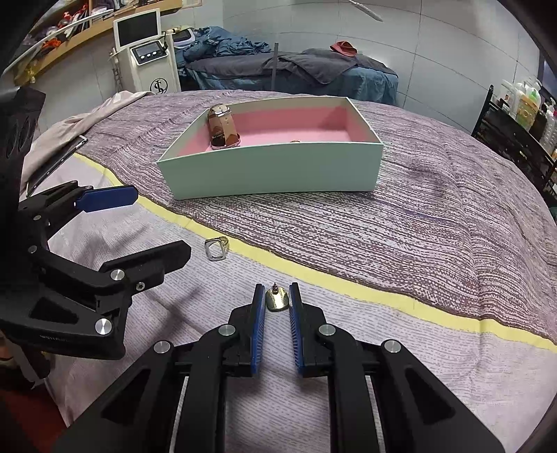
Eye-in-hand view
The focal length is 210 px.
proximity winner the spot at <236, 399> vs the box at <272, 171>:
The spot at <236, 399>.
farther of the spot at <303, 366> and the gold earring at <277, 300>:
The gold earring at <277, 300>.
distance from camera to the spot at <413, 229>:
151 millimeters.
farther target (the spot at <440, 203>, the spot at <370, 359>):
The spot at <440, 203>.
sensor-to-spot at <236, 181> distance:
182 millimeters.
